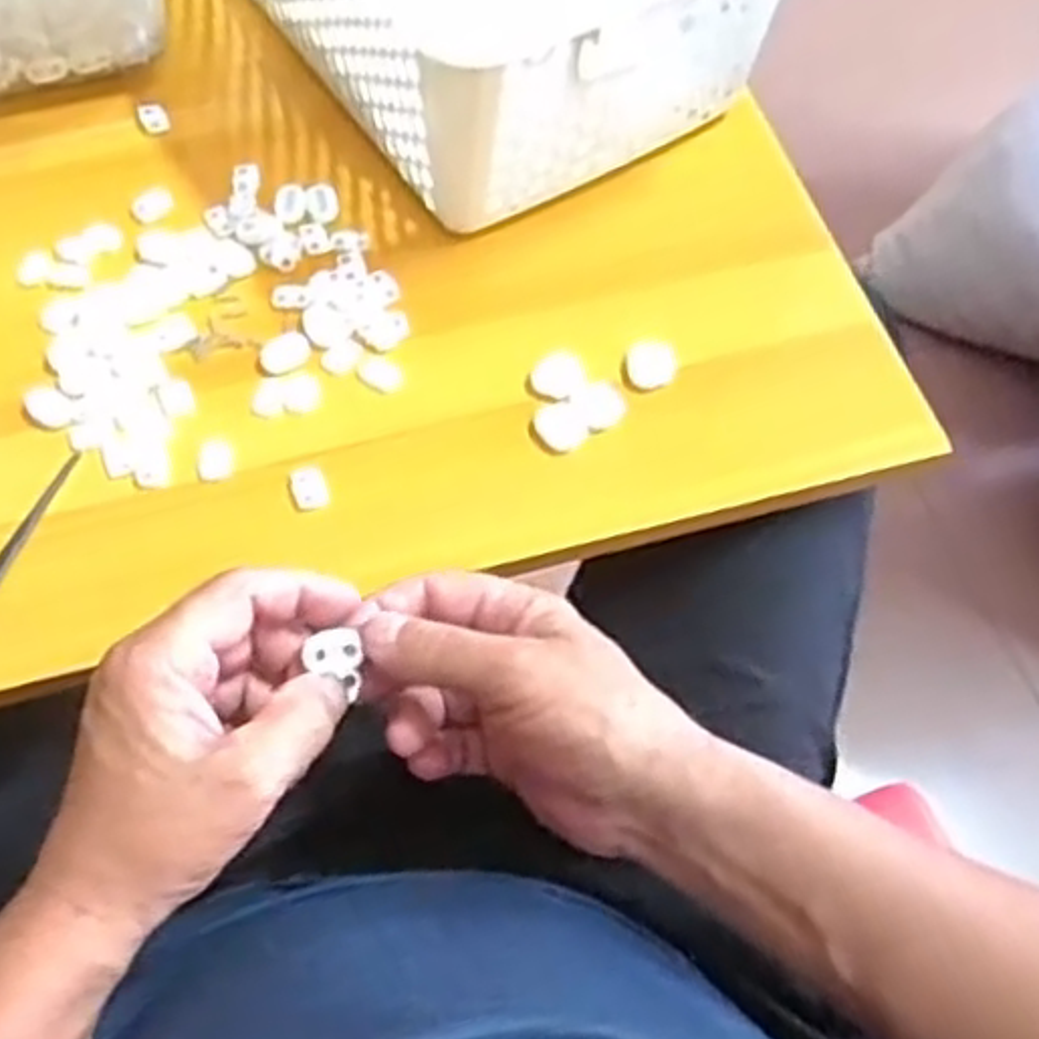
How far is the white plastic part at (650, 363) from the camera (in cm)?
52.6
